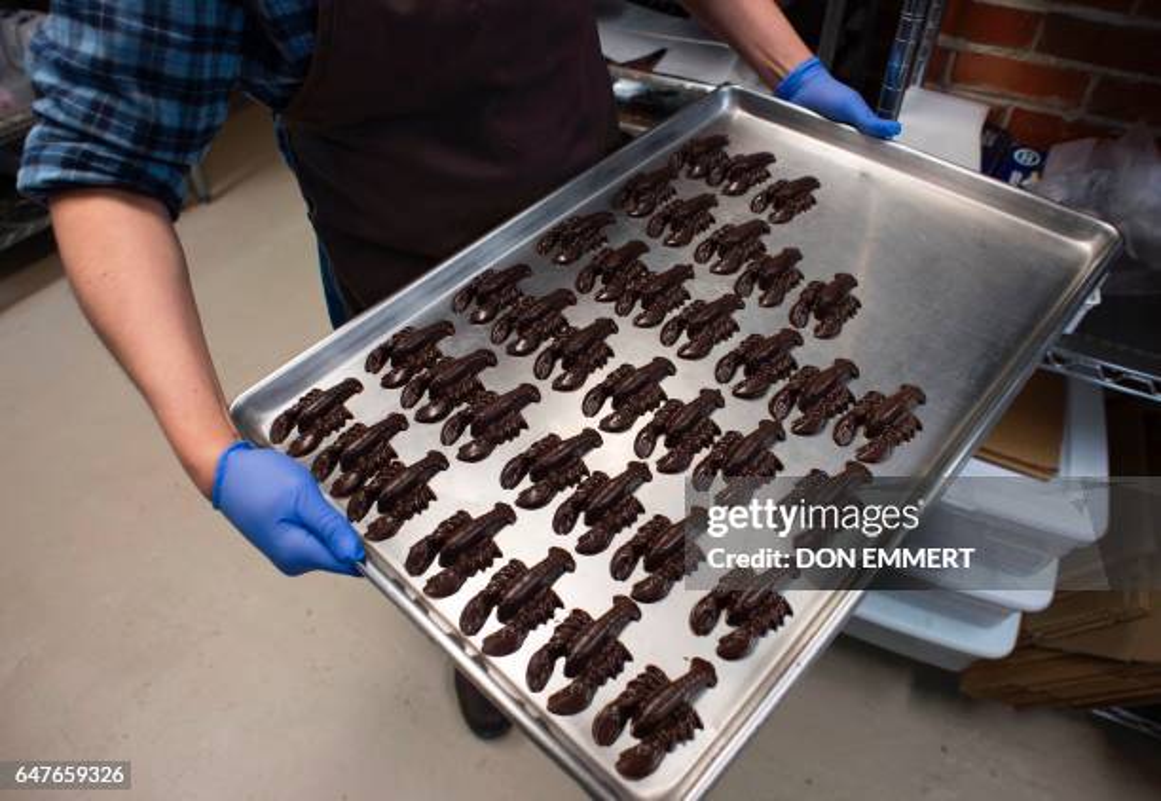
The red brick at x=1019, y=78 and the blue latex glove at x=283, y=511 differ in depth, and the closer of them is the blue latex glove.
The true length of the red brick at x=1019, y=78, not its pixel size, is 180 millimetres.
